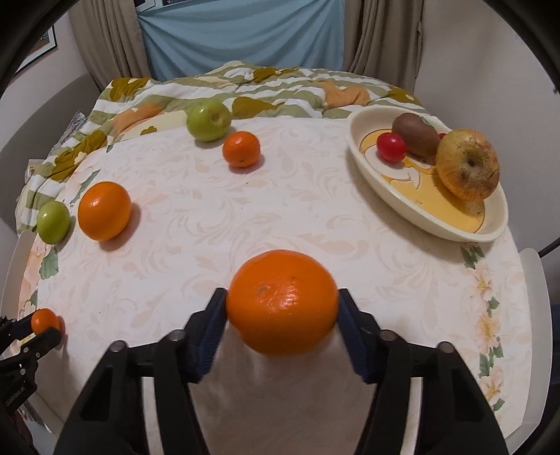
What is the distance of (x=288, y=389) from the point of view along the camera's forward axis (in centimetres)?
10.5

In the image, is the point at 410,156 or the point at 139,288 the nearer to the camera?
the point at 139,288

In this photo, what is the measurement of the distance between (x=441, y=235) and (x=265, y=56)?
4.871 feet

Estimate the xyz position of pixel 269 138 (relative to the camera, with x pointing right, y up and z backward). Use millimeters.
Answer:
(-12, 114, -225)

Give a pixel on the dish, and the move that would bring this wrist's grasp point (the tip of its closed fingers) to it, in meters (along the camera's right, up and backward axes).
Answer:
[413,214], offset (0.093, 0.054, -0.001)

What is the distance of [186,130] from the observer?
25.3cm

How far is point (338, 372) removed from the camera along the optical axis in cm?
10.8

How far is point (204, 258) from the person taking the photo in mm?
151

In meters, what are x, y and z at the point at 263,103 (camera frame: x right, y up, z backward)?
(-0.054, 0.430, -0.580)

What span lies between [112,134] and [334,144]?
93.5 centimetres

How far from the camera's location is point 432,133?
167 mm

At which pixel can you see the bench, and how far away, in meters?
(315, 217), 0.166 meters

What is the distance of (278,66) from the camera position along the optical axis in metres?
1.073

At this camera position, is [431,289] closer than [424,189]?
Yes

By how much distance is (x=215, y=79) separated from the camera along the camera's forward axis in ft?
2.458

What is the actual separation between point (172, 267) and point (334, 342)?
0.414 ft

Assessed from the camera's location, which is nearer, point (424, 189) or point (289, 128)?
point (424, 189)

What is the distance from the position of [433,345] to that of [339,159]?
18.7 cm

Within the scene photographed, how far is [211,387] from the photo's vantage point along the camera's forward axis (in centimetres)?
10.5
